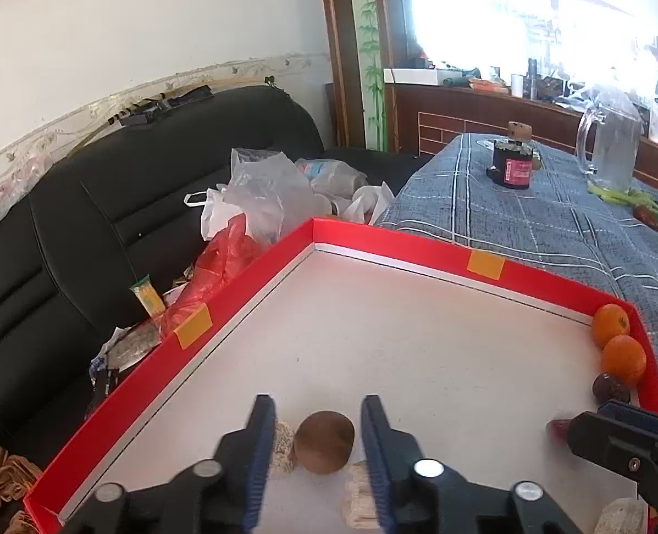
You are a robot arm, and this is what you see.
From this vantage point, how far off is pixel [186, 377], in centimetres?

Around 16 centimetres.

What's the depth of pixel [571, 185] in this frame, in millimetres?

About 426 millimetres.

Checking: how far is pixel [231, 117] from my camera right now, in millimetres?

The depth is 997 millimetres.

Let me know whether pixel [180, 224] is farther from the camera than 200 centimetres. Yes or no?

No.

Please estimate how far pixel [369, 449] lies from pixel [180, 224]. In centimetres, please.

I'd say 88 centimetres.

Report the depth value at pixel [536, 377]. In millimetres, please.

Somewhere near 156 millimetres.

